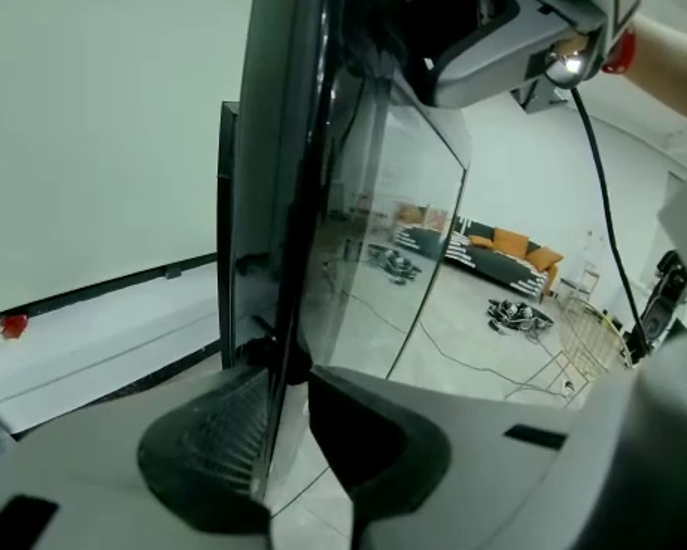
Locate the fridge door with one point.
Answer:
[294,121]

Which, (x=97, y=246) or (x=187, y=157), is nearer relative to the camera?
(x=97, y=246)

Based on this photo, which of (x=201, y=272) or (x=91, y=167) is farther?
(x=201, y=272)

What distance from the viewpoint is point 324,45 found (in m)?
0.058

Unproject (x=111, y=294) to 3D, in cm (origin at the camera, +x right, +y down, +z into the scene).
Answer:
(-97.6, 11.2, 64.7)

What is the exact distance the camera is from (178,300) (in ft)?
2.599

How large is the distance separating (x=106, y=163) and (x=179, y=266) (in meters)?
0.586

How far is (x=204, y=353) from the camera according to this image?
3.198 ft

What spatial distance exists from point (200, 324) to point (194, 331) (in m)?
0.045

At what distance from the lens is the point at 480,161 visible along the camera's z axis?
3094 mm

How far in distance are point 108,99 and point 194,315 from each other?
91.4 cm

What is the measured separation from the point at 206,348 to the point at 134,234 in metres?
0.647

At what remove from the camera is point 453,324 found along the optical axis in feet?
6.221

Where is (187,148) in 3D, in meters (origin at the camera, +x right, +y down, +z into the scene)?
(-0.611, -0.516, 0.678)

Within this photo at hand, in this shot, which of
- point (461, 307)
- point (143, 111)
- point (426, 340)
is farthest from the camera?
point (461, 307)

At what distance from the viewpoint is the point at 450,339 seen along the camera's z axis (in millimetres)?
1704

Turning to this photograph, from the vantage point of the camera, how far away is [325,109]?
0.067m

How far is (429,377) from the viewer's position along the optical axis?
4.325 feet
